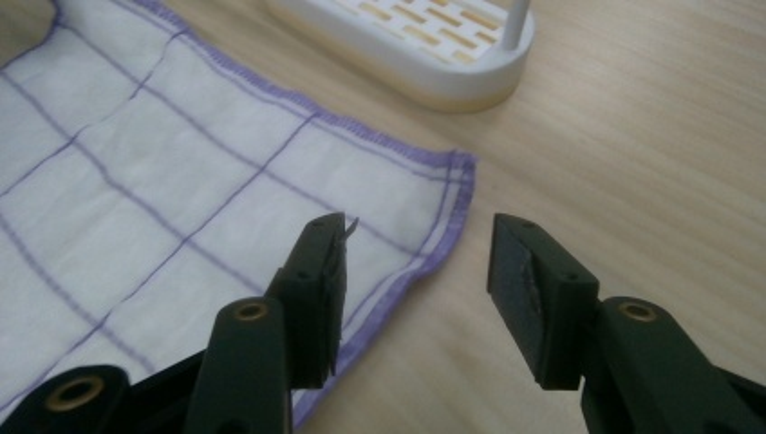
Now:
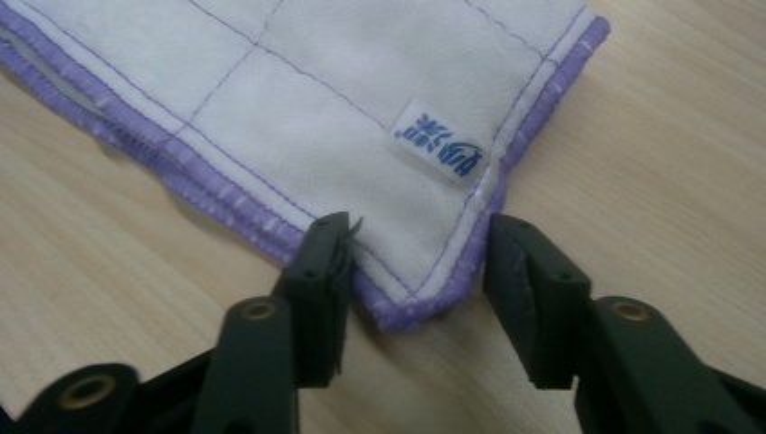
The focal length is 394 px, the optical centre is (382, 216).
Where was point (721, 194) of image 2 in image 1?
out of view
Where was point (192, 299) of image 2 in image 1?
out of view
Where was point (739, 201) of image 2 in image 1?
out of view
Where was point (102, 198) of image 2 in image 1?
out of view
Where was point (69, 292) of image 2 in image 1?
out of view
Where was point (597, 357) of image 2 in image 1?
on the gripper
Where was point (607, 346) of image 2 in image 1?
on the gripper
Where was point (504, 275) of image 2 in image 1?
on the gripper
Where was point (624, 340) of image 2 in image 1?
on the gripper
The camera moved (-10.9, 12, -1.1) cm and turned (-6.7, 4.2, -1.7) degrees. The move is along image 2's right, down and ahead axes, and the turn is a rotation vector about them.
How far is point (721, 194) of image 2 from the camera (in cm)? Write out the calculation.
In image 1: out of view, so can't triangulate
Estimated depth ≈ 12.2 cm
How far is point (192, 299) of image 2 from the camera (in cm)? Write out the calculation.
In image 1: out of view, so can't triangulate
Estimated depth ≈ 10.8 cm
